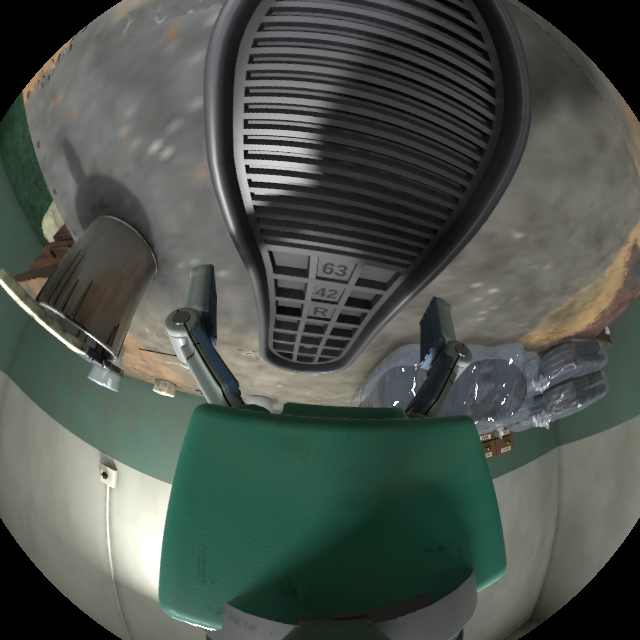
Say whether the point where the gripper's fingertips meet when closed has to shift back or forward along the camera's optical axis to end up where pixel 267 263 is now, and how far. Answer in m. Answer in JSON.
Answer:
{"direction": "back", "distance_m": 0.019}

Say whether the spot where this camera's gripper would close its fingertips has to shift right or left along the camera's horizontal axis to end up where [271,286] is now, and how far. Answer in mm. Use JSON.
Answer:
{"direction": "left", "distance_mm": 30}

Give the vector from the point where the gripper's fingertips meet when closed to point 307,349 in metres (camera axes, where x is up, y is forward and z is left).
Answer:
(-0.040, 0.073, 0.015)

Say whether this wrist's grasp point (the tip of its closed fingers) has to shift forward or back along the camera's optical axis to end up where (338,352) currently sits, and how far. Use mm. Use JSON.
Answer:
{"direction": "forward", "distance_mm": 75}

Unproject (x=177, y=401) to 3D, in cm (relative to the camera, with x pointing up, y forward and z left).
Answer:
(-30.7, 69.9, 53.7)

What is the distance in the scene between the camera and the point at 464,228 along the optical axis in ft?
0.234

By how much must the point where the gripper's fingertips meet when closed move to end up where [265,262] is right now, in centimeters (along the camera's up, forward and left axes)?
(1.4, -2.0, 3.0)

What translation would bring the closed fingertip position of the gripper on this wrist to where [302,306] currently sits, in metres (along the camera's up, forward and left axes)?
(-0.006, 0.015, 0.014)

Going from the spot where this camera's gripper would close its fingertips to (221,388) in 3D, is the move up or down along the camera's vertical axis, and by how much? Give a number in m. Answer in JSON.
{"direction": "down", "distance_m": 0.035}

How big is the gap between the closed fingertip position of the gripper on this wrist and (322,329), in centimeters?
4.6

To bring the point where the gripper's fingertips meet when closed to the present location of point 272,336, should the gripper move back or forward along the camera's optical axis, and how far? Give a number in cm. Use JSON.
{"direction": "forward", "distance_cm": 4.7}

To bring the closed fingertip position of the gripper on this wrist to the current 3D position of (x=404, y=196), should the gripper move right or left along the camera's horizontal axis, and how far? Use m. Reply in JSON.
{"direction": "right", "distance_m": 0.029}

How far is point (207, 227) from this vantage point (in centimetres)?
13.7

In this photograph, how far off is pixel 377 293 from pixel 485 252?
0.102 metres

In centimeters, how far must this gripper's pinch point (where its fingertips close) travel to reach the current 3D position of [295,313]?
3.1

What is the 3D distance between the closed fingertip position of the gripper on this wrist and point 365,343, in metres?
0.050

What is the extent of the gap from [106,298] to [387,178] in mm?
179

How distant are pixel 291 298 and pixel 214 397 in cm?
7.9

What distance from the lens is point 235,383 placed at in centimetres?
6.3

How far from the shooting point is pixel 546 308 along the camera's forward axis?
178 millimetres
